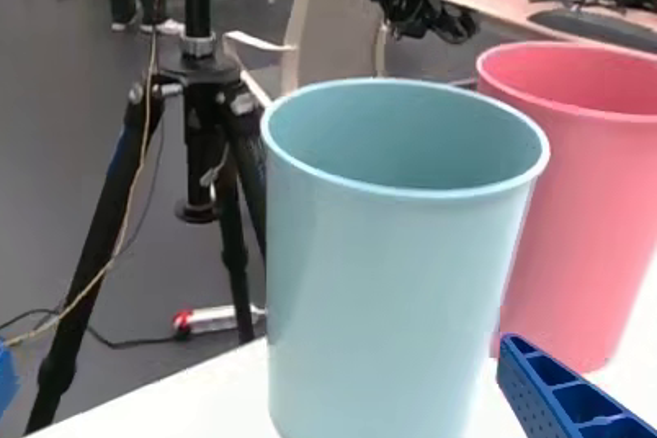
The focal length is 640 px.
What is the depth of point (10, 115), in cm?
313.9
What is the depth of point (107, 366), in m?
1.655
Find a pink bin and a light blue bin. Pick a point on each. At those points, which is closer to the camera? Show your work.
Pink bin: at (589, 201), depth ≈ 42.7 cm
Light blue bin: at (397, 280), depth ≈ 33.3 cm
Depths: 33.3 < 42.7
Answer: light blue bin
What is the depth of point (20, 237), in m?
2.177
